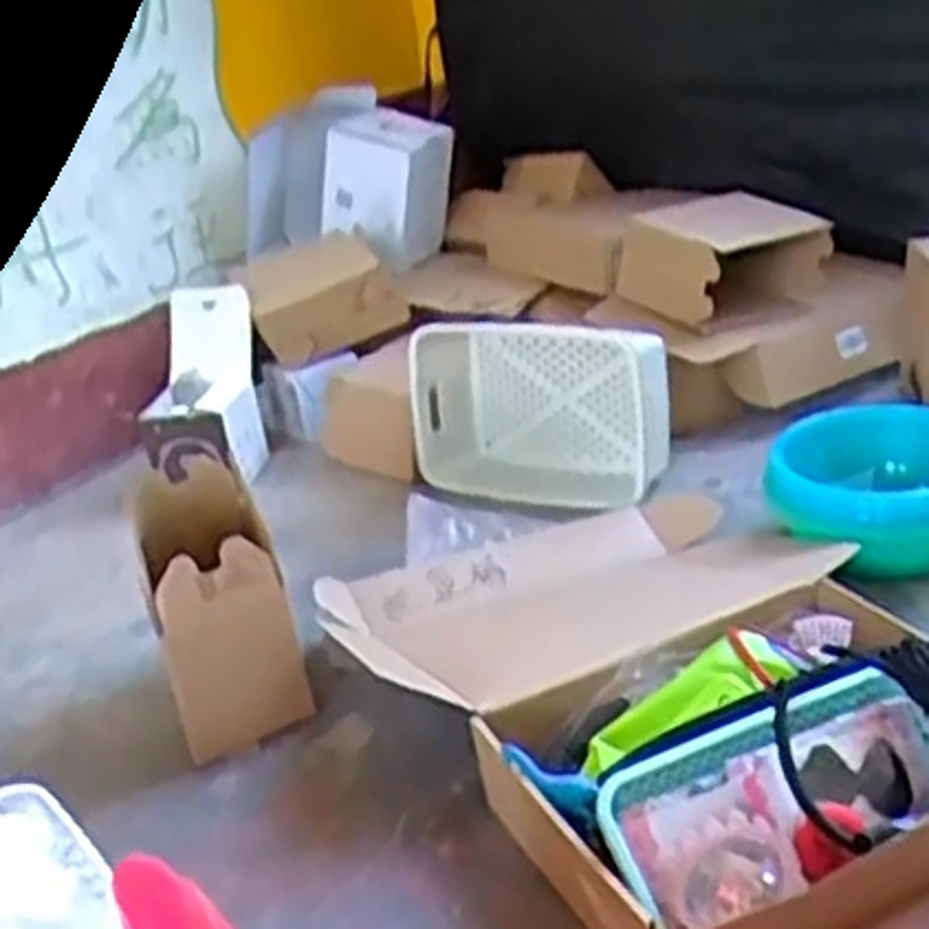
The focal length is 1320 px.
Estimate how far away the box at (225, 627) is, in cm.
115.4
